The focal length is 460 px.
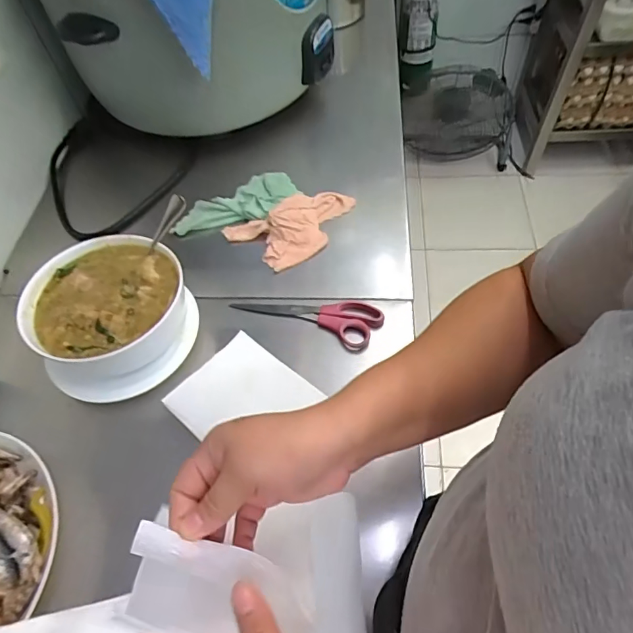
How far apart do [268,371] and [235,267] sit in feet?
0.58

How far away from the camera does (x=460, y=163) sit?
1971mm

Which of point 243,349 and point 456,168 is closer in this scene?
point 243,349

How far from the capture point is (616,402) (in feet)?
0.56

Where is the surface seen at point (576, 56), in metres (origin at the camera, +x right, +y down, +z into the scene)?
(0.866, -0.866, 1.545)

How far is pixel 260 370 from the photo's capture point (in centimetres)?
55.8

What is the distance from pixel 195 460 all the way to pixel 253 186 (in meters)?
0.50

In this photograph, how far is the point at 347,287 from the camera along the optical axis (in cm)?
61.6

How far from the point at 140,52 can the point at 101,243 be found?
0.898 ft

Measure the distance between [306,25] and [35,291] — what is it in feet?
1.77

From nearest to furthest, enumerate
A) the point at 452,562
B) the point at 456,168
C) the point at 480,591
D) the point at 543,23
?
1. the point at 480,591
2. the point at 452,562
3. the point at 543,23
4. the point at 456,168

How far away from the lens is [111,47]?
64.0cm

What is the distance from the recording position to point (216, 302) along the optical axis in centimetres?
62.3

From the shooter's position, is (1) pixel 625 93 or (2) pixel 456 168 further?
(2) pixel 456 168

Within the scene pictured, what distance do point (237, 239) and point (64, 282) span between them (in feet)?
0.77

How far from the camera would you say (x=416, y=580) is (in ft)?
0.97

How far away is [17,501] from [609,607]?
50.8 cm

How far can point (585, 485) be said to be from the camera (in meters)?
0.17

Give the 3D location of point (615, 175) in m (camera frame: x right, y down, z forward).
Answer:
(1.207, -0.570, 1.872)

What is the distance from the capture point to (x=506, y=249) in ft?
5.40

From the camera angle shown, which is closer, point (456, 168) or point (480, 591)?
point (480, 591)

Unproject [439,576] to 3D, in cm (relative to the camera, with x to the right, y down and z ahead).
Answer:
(7.3, 15.4, 27.5)

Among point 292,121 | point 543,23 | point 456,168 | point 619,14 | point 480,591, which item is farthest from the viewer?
point 456,168
